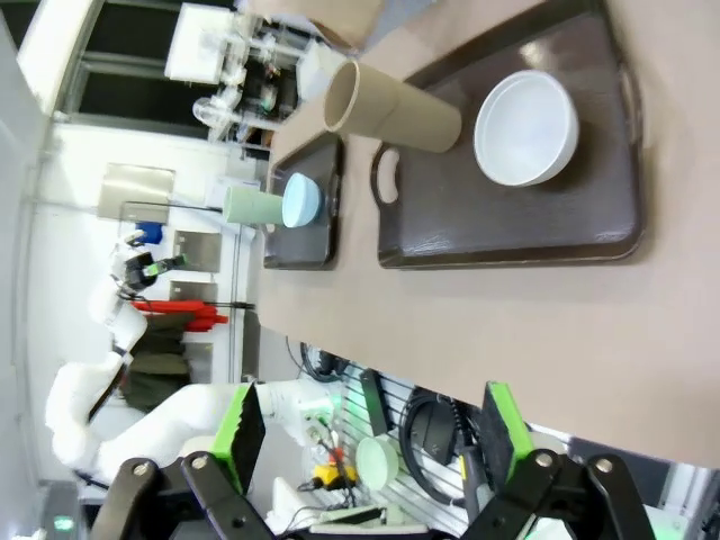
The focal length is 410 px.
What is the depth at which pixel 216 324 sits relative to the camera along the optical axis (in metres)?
4.213

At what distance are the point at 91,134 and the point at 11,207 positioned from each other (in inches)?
48.70

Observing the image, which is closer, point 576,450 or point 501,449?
point 501,449

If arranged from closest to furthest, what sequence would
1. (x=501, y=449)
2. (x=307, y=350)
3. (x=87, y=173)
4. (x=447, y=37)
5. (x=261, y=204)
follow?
1. (x=501, y=449)
2. (x=447, y=37)
3. (x=261, y=204)
4. (x=307, y=350)
5. (x=87, y=173)

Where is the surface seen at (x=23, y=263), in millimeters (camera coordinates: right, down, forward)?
(-3430, -158, 3119)

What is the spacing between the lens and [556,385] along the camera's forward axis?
363 millimetres

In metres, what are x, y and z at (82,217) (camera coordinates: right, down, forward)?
(-2.904, -0.641, 3.527)

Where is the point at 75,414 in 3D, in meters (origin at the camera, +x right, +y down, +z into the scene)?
(-0.733, 0.346, 0.827)

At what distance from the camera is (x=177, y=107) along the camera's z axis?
157.89 inches

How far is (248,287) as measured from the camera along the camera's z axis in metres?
4.382

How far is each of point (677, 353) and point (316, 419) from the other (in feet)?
2.915

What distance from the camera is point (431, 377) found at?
525 millimetres

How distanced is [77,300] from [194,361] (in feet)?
4.736

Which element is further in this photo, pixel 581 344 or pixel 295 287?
pixel 295 287

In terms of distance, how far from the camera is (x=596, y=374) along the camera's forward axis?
326 mm

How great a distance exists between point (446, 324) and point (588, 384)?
210 millimetres

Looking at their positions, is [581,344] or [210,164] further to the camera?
[210,164]

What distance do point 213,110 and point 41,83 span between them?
2245mm

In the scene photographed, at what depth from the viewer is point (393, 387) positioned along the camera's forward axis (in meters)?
0.843

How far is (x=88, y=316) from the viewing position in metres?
3.561

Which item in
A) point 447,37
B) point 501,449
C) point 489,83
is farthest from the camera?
point 447,37

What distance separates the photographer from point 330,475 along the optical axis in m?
0.913

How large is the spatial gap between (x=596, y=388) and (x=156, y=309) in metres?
4.001
